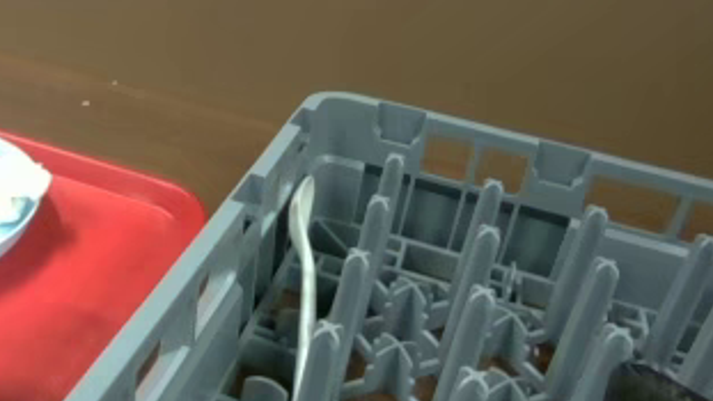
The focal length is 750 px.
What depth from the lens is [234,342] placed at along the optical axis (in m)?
0.348

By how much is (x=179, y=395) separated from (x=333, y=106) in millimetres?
215

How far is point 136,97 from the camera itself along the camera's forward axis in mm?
632

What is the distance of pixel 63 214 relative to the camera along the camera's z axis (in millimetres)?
452

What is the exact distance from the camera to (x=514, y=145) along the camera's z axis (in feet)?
1.472

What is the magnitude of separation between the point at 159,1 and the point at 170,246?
27.2 centimetres

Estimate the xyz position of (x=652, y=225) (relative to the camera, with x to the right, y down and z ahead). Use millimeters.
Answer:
(176, 13, 482)

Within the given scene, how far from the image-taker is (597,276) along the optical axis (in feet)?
1.180

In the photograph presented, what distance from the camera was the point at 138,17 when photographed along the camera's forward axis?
2.068ft

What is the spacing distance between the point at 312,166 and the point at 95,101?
0.260m

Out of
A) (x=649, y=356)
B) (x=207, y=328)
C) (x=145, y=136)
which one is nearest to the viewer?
(x=207, y=328)

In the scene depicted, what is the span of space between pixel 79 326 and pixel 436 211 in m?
0.227

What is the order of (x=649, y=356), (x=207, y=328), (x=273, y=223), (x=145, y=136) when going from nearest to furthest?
(x=207, y=328)
(x=273, y=223)
(x=649, y=356)
(x=145, y=136)

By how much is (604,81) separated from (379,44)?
17.3 cm

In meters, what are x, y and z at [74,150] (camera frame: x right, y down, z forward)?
(-0.209, -0.037, 0.529)

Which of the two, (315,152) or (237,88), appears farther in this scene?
(237,88)

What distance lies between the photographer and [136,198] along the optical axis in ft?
1.588

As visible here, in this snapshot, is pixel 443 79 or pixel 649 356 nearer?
pixel 649 356

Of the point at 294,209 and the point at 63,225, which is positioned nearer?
the point at 294,209

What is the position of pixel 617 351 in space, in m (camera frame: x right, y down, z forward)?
(0.098, 0.057, 0.309)

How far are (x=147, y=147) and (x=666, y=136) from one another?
396mm

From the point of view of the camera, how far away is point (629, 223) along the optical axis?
0.481 meters

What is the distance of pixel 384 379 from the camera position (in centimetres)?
37.2
